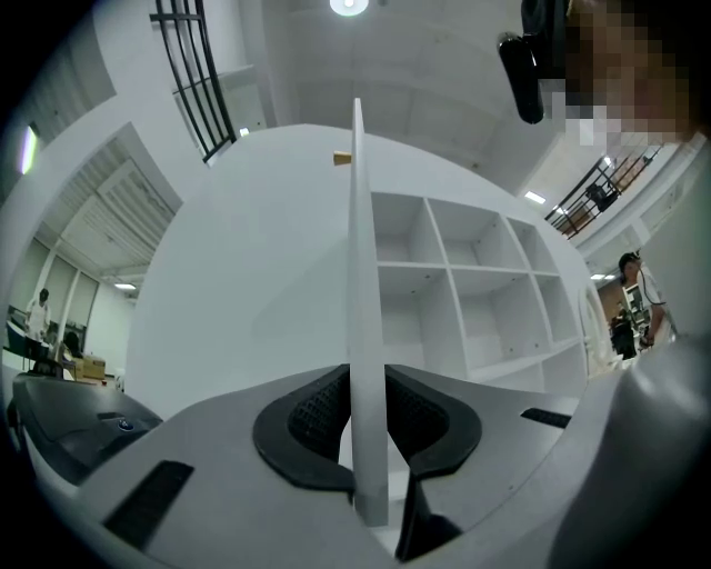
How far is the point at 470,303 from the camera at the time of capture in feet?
2.219

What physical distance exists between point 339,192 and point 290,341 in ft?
2.778

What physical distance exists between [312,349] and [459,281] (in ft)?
1.884

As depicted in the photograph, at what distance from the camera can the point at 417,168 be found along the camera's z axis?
1.142 m

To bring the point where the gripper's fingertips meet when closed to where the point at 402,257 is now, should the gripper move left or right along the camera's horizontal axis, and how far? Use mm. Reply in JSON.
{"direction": "right", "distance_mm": 190}

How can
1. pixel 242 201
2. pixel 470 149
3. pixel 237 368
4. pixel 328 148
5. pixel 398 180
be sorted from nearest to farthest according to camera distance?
pixel 237 368
pixel 242 201
pixel 398 180
pixel 328 148
pixel 470 149

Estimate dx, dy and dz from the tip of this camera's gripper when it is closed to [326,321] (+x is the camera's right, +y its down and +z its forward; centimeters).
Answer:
(-13.2, 9.0, 50.3)

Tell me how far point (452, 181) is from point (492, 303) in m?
1.018

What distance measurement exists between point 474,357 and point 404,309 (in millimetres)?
367

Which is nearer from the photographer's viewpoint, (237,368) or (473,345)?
(237,368)

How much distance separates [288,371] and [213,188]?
4.622ft

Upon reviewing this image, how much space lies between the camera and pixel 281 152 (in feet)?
3.801

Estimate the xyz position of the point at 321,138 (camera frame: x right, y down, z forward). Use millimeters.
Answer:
(-367, -1418, 1312)

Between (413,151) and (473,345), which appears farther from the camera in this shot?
(413,151)

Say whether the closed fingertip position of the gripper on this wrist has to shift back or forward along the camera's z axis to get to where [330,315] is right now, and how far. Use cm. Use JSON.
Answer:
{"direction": "forward", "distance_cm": 51.5}

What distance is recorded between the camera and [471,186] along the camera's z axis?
113.0 centimetres

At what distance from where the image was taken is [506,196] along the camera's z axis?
1170 mm

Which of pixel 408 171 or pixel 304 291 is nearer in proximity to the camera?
pixel 304 291

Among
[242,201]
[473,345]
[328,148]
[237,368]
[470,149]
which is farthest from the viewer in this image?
[470,149]

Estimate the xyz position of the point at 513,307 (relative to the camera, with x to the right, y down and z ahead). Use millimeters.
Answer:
(644, 99, 551)

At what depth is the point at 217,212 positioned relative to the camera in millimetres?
823

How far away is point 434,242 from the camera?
0.522 m

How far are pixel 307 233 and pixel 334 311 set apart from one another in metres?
0.413

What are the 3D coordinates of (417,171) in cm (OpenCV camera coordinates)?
(44.6, -86.5, 111.6)

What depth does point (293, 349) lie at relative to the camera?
561 millimetres

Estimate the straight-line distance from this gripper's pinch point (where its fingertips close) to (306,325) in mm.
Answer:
543

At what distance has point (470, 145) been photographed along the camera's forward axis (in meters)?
2.991
